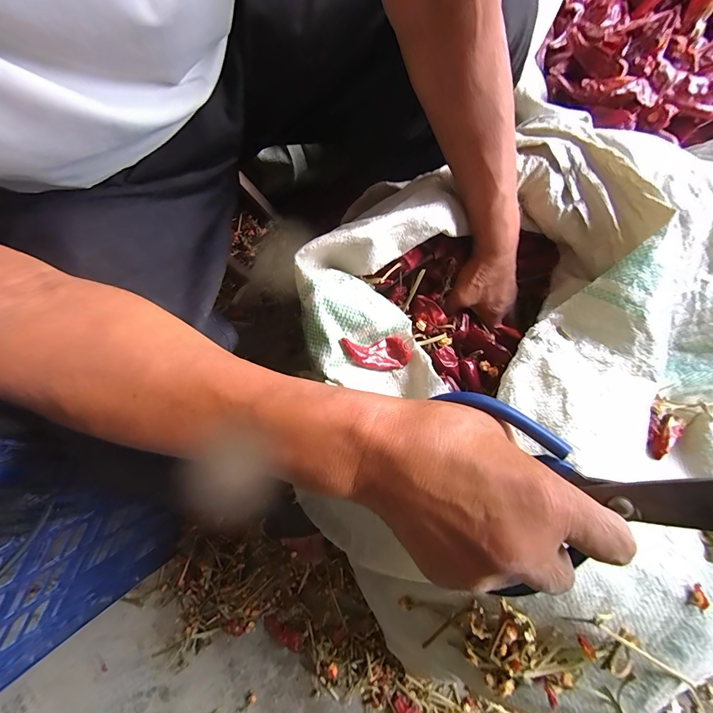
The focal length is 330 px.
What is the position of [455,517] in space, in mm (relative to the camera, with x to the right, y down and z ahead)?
(46, 74, 151)

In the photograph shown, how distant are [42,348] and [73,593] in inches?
15.82

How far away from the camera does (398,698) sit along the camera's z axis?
0.58 meters

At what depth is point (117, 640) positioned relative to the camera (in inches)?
24.15

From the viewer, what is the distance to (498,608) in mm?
294

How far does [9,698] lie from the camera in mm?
592

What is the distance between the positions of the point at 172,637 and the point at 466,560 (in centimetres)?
73.9

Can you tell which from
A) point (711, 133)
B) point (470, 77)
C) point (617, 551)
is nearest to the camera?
point (617, 551)

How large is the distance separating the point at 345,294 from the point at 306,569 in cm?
55.7

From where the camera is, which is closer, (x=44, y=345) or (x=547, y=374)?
(x=44, y=345)

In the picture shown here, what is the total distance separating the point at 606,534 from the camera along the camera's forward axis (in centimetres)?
14.6

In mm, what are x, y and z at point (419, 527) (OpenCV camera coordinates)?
(31, 86, 165)

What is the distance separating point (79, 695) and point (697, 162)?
1224 mm

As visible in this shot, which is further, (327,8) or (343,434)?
(327,8)

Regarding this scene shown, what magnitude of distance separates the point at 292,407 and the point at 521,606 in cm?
28.6

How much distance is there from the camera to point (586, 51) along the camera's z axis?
0.40 m

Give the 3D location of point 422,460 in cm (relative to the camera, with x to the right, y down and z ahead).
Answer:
(3.2, 5.1, 15.9)

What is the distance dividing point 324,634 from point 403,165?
77.8cm

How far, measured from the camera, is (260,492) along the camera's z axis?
641 mm

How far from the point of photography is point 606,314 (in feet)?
1.03

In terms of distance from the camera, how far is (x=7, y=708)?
589 millimetres

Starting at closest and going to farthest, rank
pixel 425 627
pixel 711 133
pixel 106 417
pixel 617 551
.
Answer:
pixel 617 551, pixel 106 417, pixel 425 627, pixel 711 133

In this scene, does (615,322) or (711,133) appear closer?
(615,322)
